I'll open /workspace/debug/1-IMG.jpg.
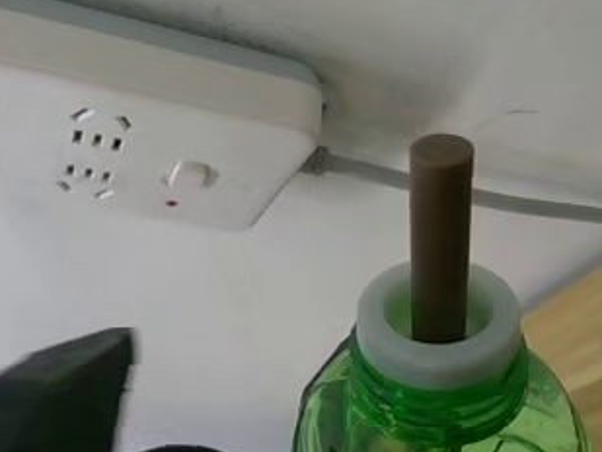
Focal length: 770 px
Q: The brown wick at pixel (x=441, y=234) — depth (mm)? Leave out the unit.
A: 84
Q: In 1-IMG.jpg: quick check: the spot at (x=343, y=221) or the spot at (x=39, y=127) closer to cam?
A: spot at (x=39, y=127)
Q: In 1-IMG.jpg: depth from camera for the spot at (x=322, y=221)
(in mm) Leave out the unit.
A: 350
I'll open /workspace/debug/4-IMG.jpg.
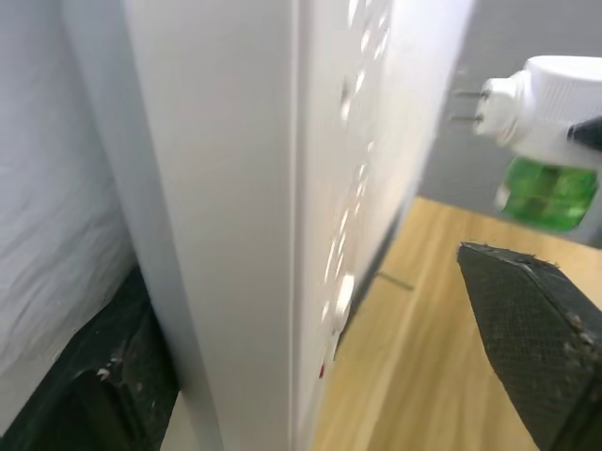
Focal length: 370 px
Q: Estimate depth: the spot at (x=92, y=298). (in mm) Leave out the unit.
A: 70
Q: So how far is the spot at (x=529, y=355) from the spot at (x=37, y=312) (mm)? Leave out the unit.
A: 90
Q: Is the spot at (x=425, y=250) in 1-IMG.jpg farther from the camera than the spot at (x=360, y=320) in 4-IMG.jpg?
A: no
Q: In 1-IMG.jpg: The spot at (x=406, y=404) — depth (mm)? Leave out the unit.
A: 94
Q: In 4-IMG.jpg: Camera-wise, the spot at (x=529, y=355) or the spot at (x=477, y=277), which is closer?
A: spot at (x=529, y=355)
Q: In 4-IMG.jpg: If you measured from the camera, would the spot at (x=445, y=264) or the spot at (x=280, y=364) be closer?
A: spot at (x=280, y=364)
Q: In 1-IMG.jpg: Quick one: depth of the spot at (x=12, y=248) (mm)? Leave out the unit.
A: 362
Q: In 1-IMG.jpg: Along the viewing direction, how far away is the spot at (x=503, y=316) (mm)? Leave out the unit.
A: 95
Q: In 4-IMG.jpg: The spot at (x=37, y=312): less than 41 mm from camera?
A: no
